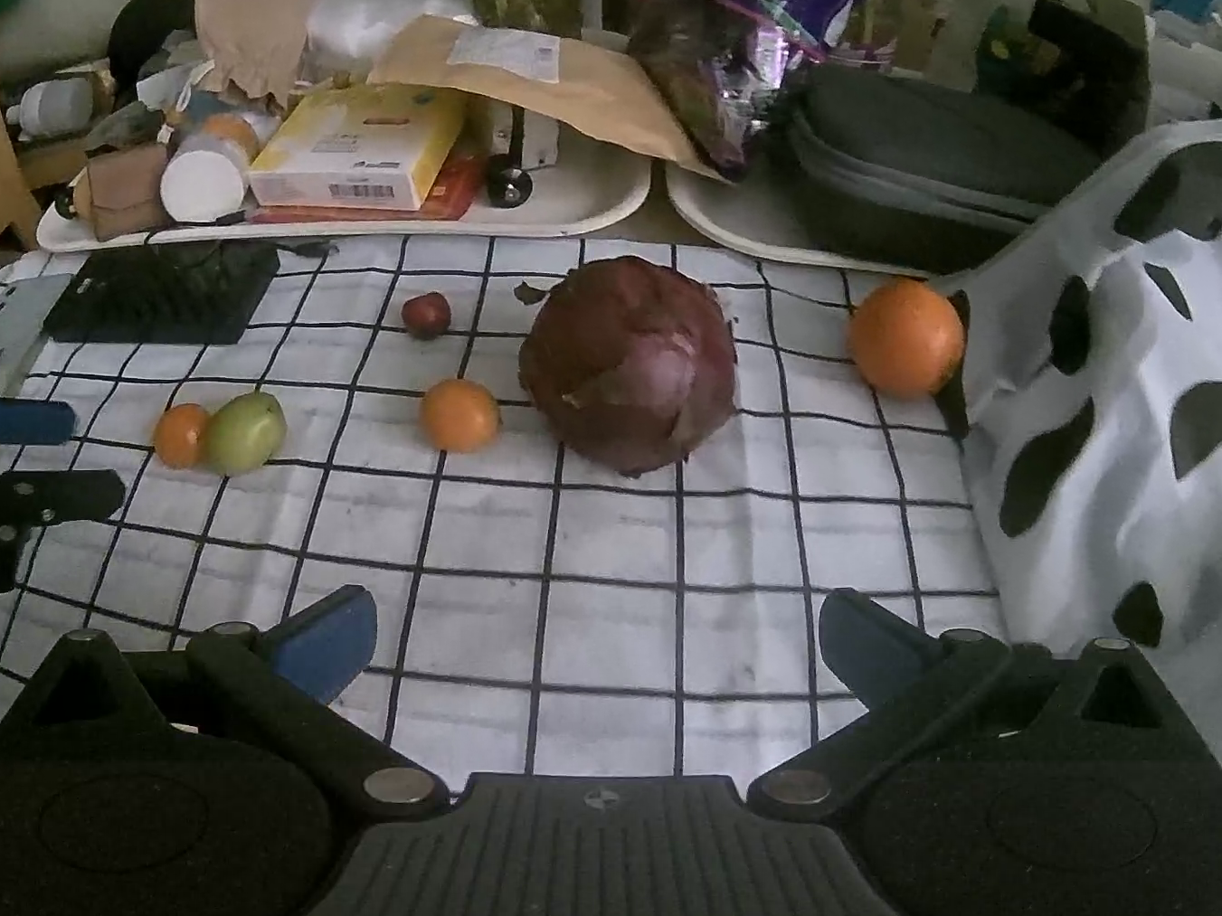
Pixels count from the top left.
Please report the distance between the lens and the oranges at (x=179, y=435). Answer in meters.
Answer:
About 0.242 m from the camera.
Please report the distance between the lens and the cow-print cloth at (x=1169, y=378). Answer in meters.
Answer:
About 0.197 m from the camera.
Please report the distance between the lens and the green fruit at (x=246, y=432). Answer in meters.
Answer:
About 0.240 m from the camera.
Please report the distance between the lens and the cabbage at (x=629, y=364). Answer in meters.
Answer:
About 0.212 m from the camera.
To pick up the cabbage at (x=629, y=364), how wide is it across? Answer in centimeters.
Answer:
Roughly 7.6 cm.
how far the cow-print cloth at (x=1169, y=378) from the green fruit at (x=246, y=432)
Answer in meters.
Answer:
That's roughly 0.365 m.
